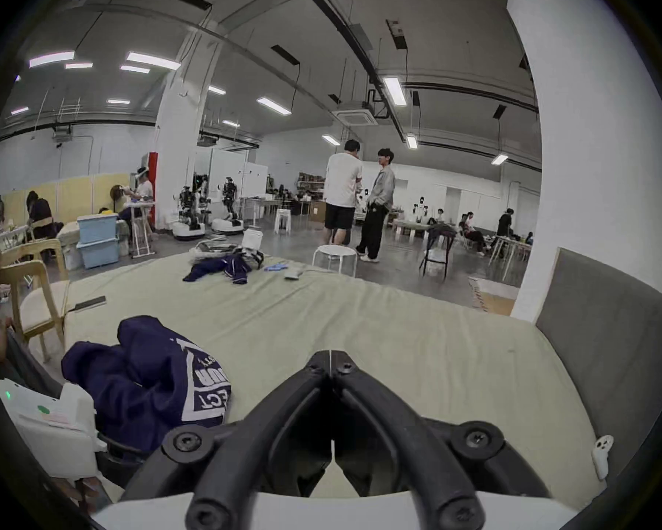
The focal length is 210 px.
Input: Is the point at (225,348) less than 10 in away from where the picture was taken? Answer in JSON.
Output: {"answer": false}
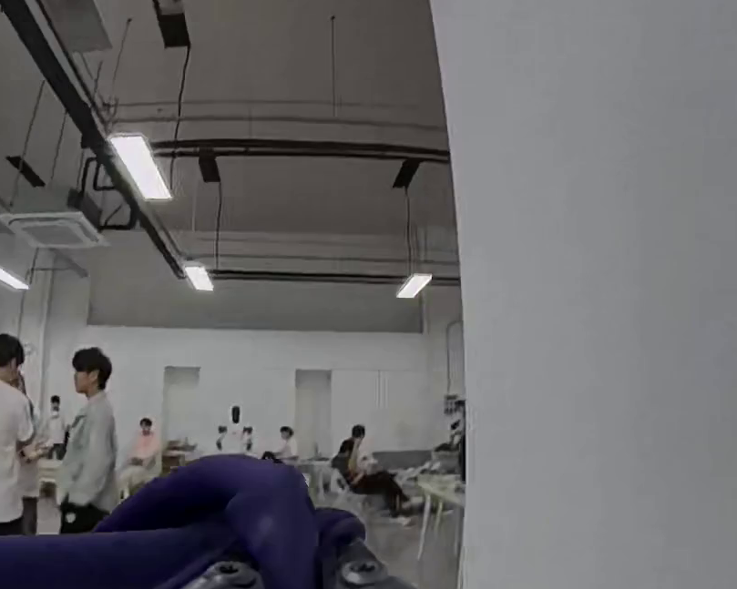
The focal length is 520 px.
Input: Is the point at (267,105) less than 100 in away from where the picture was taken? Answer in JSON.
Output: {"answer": false}
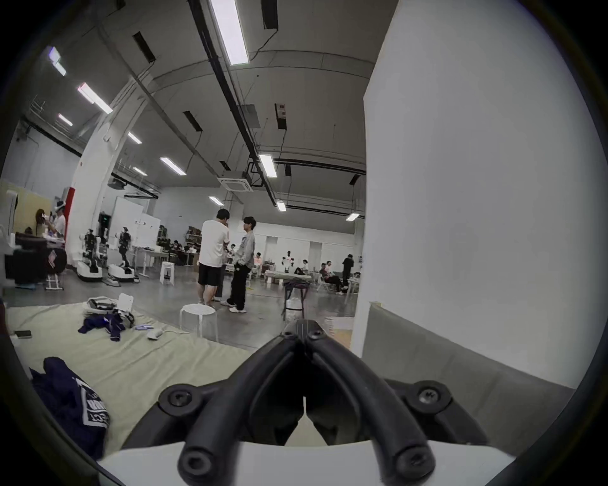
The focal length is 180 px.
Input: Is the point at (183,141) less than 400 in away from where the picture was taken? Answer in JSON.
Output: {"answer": true}
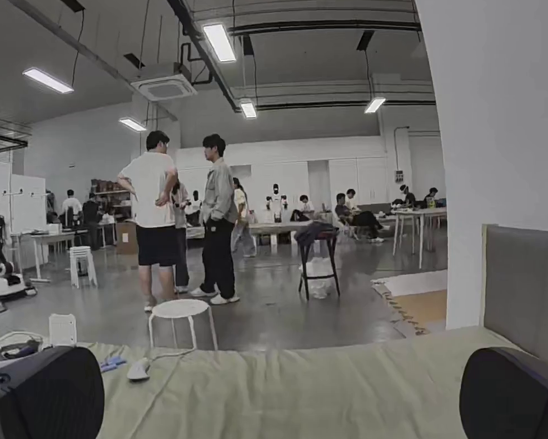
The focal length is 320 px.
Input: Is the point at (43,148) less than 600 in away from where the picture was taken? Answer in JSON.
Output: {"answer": true}
